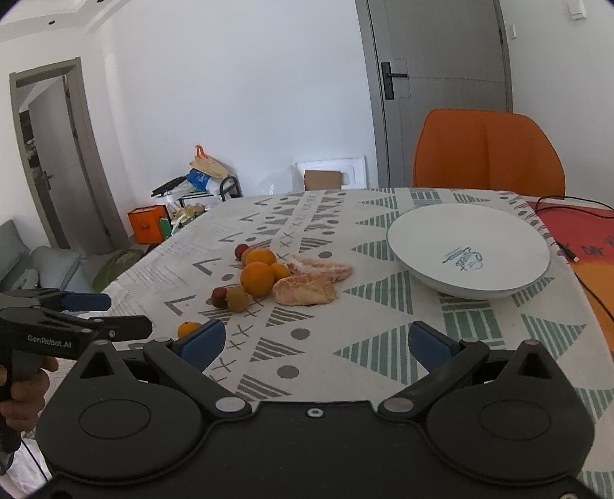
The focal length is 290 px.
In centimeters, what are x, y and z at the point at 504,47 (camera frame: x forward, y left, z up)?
(105.6, -110.4, 120.8)

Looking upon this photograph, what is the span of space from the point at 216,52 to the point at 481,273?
6.812 ft

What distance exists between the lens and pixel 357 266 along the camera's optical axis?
1.156ft

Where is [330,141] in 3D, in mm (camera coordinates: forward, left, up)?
(1712, -94, 707)

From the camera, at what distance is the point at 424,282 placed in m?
0.276

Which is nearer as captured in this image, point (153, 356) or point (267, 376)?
point (153, 356)

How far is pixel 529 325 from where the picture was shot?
218 millimetres

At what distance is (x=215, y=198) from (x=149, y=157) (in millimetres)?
908

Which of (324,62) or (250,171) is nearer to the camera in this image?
(324,62)

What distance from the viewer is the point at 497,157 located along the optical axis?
68.1 cm

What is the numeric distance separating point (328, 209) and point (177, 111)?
6.500 feet

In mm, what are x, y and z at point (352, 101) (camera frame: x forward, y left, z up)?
(1542, -223, 916)

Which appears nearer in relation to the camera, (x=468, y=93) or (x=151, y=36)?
(x=468, y=93)

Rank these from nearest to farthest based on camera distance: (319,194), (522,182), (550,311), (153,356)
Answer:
(153,356) < (550,311) < (319,194) < (522,182)

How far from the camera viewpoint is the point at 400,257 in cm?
29.4

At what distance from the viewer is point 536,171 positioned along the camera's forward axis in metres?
0.613

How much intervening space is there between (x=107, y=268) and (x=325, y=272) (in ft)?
8.688

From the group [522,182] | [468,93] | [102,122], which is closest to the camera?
[522,182]

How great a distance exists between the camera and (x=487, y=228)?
34.9 cm

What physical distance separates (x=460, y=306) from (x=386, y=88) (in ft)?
5.187

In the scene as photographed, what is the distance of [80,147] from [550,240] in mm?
3181

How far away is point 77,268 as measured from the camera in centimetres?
122.5

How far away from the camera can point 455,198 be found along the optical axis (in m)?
0.491
